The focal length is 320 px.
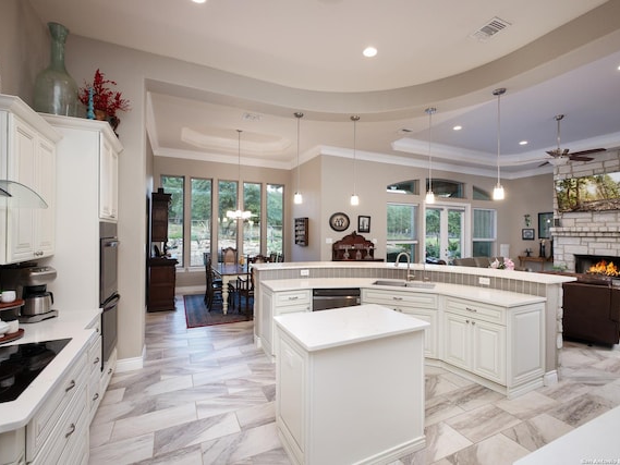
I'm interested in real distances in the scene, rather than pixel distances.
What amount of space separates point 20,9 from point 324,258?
214 inches

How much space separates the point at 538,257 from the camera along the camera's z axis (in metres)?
8.37

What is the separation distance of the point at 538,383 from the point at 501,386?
17.9 inches

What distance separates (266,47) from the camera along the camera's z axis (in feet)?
10.8

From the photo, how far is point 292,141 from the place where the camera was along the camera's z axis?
6577mm

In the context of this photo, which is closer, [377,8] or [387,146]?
[377,8]

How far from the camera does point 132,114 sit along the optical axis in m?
3.41

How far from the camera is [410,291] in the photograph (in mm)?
3463

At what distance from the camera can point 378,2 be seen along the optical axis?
258 cm

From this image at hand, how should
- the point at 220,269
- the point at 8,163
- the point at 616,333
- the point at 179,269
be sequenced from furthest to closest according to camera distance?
the point at 179,269 > the point at 220,269 > the point at 616,333 > the point at 8,163

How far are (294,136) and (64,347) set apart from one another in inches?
206

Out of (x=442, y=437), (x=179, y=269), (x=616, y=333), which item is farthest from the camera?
(x=179, y=269)

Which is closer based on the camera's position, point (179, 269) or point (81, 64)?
point (81, 64)

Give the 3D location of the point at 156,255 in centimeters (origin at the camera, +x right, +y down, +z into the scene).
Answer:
(-295, 44, 631)

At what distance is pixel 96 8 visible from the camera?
280cm

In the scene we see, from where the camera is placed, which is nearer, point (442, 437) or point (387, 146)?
point (442, 437)

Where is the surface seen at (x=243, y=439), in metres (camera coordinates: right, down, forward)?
(-0.47, 1.49, 2.32)

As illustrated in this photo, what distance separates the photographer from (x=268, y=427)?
2.45m

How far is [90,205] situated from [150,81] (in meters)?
1.63

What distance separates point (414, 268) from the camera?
4025mm

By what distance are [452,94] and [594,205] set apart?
5.42 m

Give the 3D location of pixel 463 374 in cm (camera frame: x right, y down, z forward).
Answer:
(157, 144, 316)

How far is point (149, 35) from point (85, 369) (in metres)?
2.97
